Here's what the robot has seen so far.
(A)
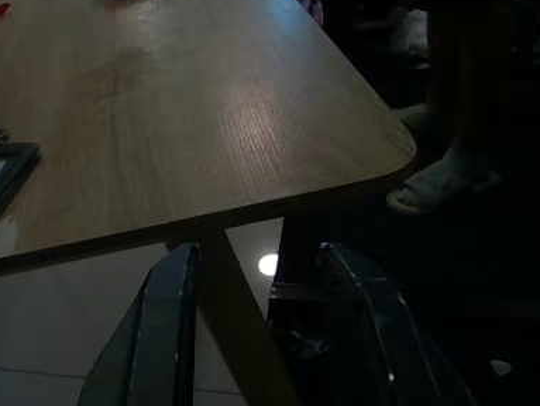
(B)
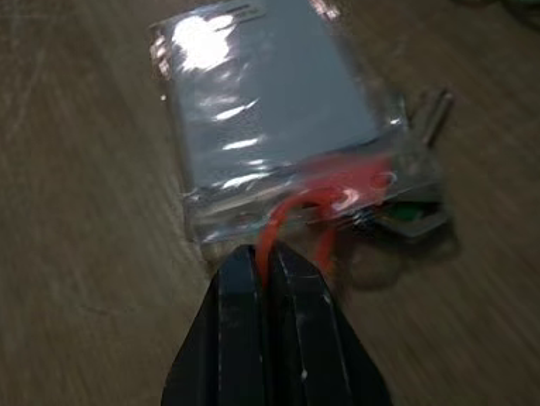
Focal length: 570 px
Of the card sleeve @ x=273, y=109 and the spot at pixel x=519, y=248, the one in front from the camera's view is the spot at pixel x=519, y=248.
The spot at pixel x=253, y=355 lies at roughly 0.076 m from the camera.
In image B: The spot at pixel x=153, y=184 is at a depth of 0.170 m.
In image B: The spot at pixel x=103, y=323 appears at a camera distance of 0.149 m.
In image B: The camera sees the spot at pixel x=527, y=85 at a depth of 0.171 m.
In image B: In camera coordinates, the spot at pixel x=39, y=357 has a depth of 0.147 m.
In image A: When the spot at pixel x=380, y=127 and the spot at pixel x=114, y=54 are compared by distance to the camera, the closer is the spot at pixel x=380, y=127.
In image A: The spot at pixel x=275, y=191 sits 0.276 m from the camera.
